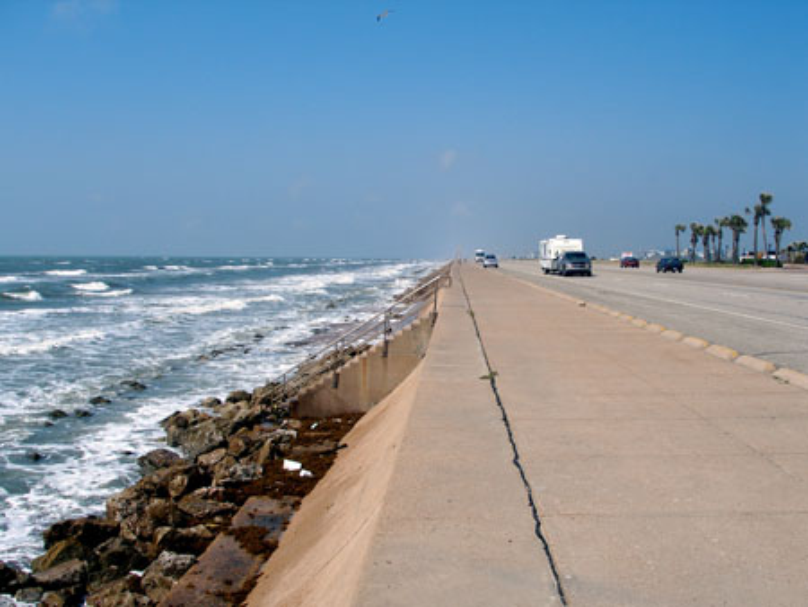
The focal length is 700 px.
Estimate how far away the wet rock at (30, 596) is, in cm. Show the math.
Endpoints: (13, 596), (43, 596)
True size: about 26.6 cm
Size in the image = 43 - 13 = 30 px
Distance = focal length * true size / size in the image = 700 * 26.6 / 30 = 620.7 cm
